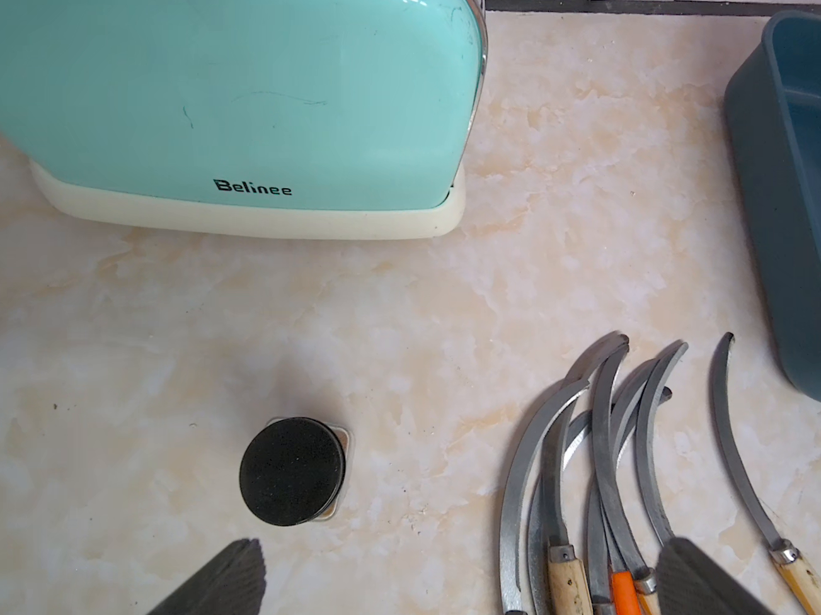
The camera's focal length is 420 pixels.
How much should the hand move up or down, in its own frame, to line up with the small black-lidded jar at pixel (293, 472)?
The up/down offset of the small black-lidded jar at pixel (293, 472) from the tool axis, in the gripper frame, is 1.8 inches down.
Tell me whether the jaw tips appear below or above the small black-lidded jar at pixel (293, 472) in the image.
The jaw tips appear below the small black-lidded jar at pixel (293, 472) in the image.
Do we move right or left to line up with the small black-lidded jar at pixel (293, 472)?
It's left for the small black-lidded jar at pixel (293, 472).
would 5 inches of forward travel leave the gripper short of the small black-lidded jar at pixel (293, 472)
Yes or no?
no
